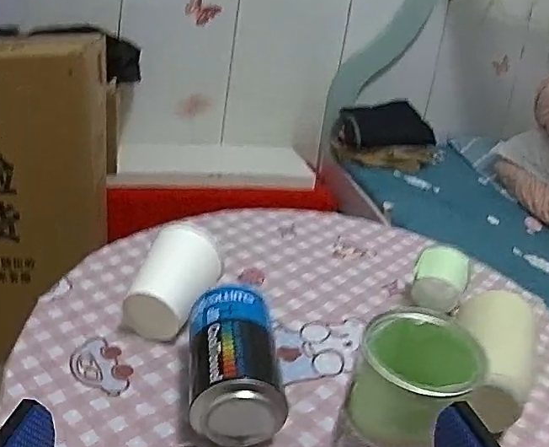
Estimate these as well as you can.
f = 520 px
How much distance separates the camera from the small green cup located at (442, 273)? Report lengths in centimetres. 49.2cm
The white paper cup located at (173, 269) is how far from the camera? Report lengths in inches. 16.8in
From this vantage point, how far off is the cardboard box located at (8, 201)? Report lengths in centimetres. 107.3cm
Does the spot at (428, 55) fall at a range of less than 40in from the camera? no
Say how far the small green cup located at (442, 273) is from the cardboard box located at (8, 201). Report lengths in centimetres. 97.1cm
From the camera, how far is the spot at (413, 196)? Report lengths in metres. 1.561m
